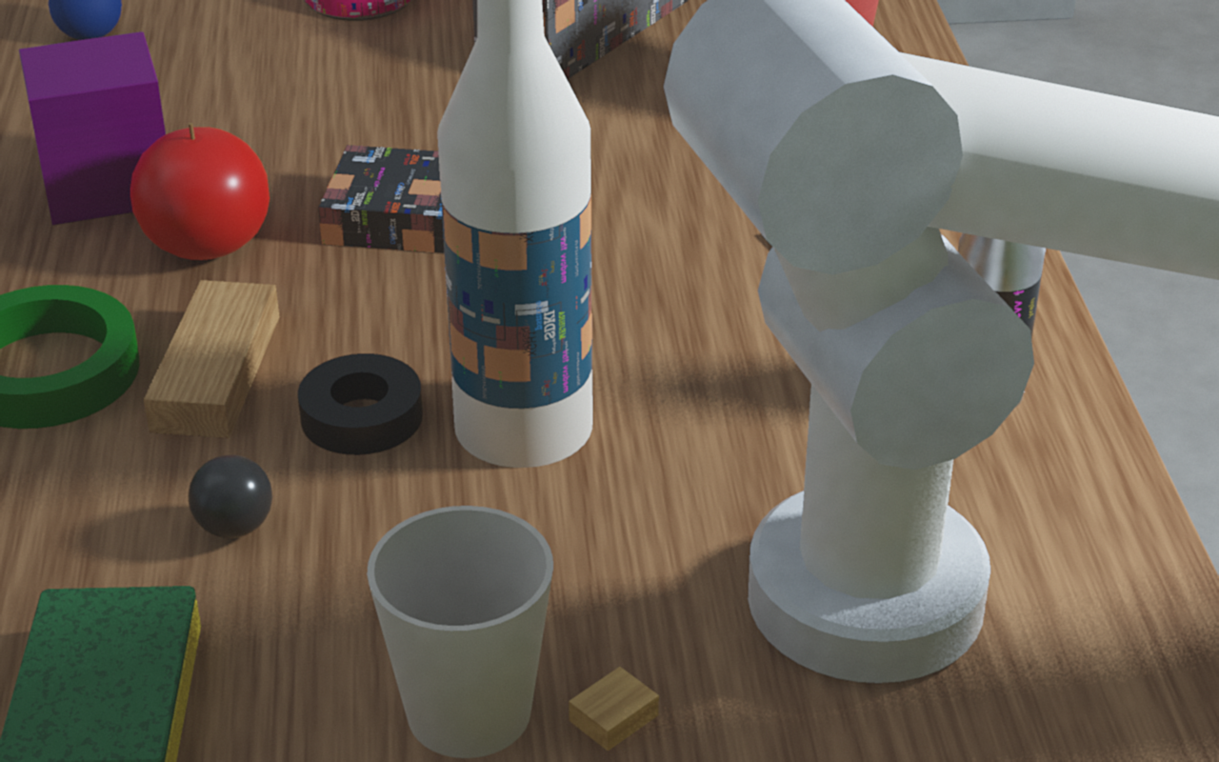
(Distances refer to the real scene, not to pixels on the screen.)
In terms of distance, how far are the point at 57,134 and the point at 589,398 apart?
0.395m

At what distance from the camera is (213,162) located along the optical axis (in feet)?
4.042

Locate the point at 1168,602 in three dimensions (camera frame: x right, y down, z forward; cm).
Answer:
(27.8, 11.0, 103.0)

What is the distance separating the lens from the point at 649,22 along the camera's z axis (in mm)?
1520

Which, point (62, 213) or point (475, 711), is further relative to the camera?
point (62, 213)

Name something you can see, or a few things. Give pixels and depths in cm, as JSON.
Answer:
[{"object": "block", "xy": [613, 708], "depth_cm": 95.5}, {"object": "ball", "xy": [229, 496], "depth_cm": 104.2}]

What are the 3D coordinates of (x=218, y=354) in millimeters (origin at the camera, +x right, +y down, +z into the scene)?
(-218, -15, 1157)

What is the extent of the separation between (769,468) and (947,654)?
0.171 metres

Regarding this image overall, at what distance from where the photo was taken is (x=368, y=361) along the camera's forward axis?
1.160 metres

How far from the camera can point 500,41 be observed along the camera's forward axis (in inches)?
38.86

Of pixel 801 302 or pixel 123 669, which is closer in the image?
pixel 801 302

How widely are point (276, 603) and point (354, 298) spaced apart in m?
0.266

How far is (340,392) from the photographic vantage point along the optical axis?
115.4cm

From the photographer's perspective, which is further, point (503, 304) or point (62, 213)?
point (62, 213)

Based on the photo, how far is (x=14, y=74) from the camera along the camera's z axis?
146.6cm

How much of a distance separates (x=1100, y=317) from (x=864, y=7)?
61.52 inches

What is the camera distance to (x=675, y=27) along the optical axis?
4.995ft

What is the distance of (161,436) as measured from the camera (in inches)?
44.76
